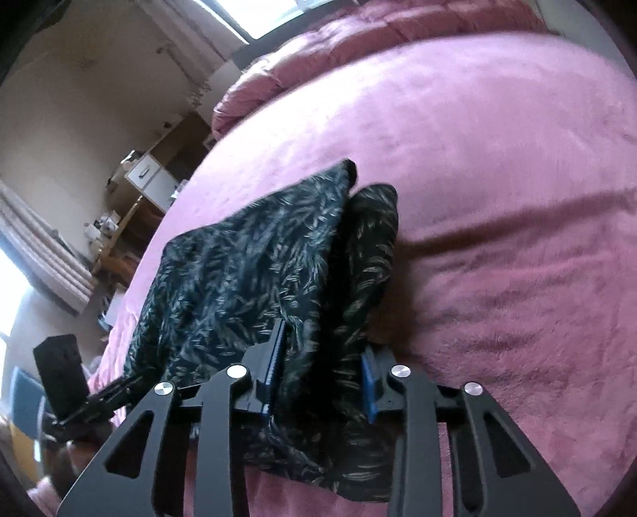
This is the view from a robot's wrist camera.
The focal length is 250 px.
> Estimate depth: the spot at pixel 449,199. Roughly is fine.
151 mm
> quick q: the spot at pixel 269,119 under 300 mm from the cam?
nope
> Is the spot at pixel 358,121 further away from the camera than the spot at pixel 427,132?
yep
